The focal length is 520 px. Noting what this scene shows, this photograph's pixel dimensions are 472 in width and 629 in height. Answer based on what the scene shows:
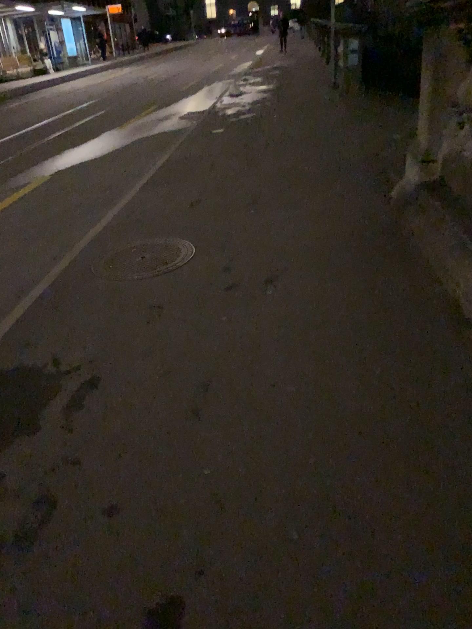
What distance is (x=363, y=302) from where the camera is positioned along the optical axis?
9.09ft

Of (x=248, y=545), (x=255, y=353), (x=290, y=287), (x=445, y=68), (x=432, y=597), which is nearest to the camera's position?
(x=432, y=597)

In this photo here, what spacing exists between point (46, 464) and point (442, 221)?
90.4 inches

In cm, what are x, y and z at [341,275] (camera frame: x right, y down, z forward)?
(63, -19, 308)

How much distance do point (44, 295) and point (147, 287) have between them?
697 millimetres

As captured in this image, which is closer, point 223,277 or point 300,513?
point 300,513

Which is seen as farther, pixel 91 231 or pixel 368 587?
pixel 91 231

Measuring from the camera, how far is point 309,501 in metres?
1.67

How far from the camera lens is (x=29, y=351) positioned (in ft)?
8.99

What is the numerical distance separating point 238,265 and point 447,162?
1.46 meters

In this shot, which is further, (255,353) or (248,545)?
(255,353)

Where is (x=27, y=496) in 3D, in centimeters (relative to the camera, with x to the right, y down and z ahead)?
(-73, 66, 183)

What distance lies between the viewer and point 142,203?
4.88 m

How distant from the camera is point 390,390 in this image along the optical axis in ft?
6.89

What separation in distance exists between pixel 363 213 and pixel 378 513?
8.98 ft

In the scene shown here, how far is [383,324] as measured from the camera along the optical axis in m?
2.55

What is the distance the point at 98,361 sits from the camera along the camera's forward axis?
8.38 feet

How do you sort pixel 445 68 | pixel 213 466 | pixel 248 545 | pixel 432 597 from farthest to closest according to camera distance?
pixel 445 68
pixel 213 466
pixel 248 545
pixel 432 597

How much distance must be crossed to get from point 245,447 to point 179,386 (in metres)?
0.50

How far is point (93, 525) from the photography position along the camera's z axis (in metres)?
1.67

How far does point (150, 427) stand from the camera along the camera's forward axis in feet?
6.81

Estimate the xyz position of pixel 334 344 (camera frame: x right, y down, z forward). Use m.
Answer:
(0.47, 0.17, 2.45)

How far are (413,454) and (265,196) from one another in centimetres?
320
